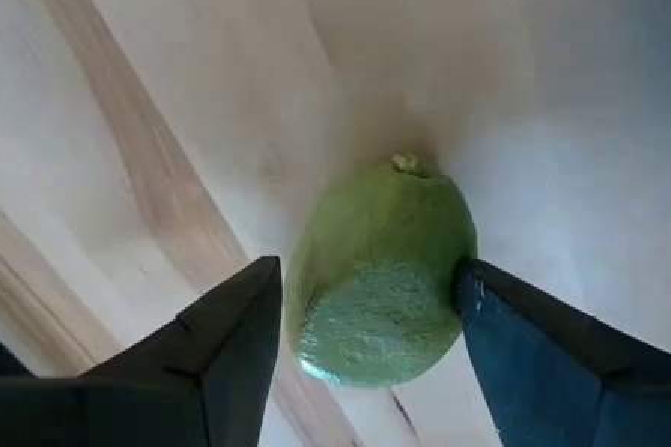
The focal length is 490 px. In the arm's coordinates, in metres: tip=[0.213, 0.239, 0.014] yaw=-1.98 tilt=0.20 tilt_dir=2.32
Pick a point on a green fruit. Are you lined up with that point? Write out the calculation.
Green fruit: pixel (378, 273)
Where the gripper would land: (377, 282)
Gap right in the picture ~ 0.000 m
Gap up in the picture ~ 0.008 m
Picture right, in the arm's axes = (cos(yaw), sin(yaw)) = (cos(-1.98), sin(-1.98)) = (-0.398, -0.917)
Picture up, in the arm's axes = (-sin(yaw), cos(yaw)) = (0.917, -0.398)
Move = gap right * picture right + gap up * picture up = 0.000 * (-0.398, -0.917) + 0.008 * (0.917, -0.398) = (0.007, -0.003) m
Goal = tip + move = (0.213, 0.239) + (0.007, -0.003) = (0.220, 0.236) m
Length of the move = sqrt(0.007**2 + (-0.003)**2) = 0.008 m
Lined up (within 0.02 m)? 0.008 < 0.02, so yes
